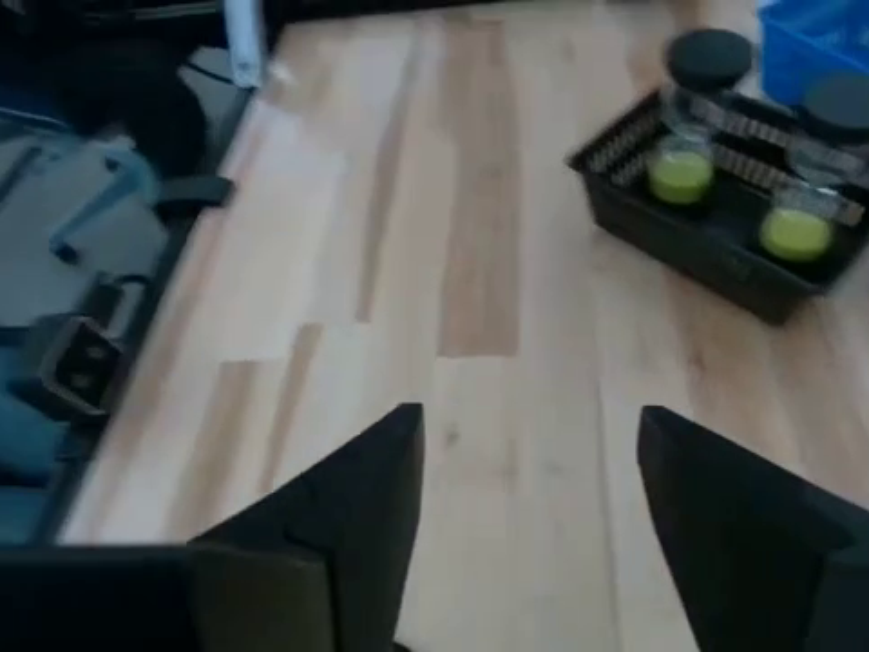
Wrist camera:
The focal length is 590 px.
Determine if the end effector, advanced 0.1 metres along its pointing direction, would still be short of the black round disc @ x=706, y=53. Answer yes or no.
yes

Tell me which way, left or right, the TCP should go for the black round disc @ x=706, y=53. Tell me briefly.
Right for the black round disc @ x=706, y=53.

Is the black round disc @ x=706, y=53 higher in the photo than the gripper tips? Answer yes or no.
Yes.

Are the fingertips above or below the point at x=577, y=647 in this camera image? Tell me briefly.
The fingertips appear above the point at x=577, y=647 in the camera image.

